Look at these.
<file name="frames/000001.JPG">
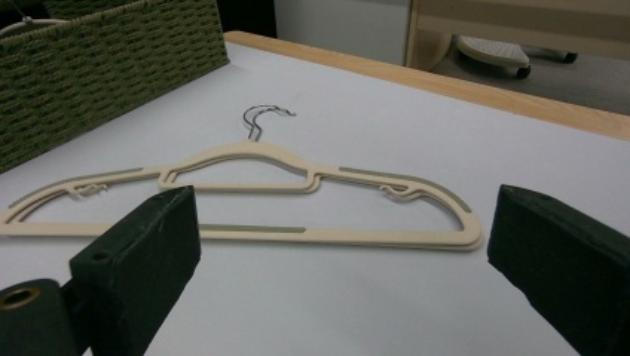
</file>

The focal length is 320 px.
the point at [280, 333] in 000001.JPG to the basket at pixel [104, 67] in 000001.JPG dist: 0.382 m
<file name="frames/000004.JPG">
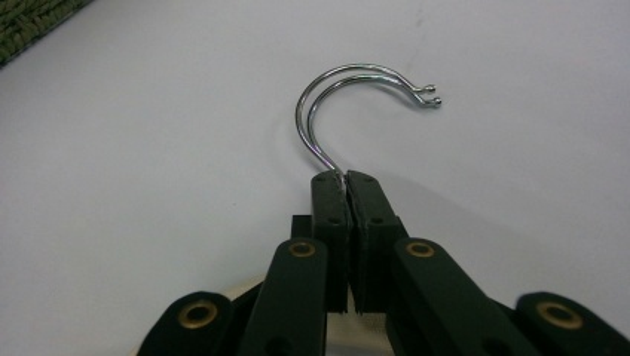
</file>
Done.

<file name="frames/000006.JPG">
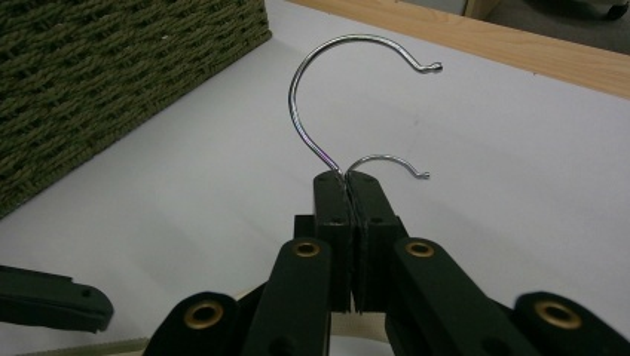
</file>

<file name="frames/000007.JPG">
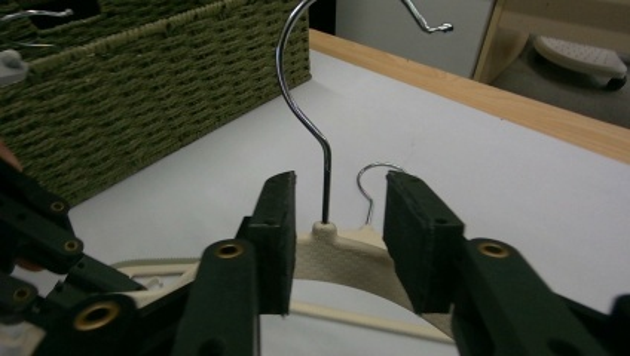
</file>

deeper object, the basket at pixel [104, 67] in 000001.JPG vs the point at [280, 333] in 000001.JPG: the basket at pixel [104, 67] in 000001.JPG
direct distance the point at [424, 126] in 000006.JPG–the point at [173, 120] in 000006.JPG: 0.189 m
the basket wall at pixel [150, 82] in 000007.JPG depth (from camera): 0.281 m
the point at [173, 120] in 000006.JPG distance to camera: 0.253 m
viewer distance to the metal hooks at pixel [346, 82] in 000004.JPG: 0.135 m
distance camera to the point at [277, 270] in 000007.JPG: 0.076 m
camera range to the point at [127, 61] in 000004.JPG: 0.161 m
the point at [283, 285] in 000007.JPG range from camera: 0.076 m
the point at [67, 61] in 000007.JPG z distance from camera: 0.233 m
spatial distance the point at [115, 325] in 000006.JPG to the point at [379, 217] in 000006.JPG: 0.157 m
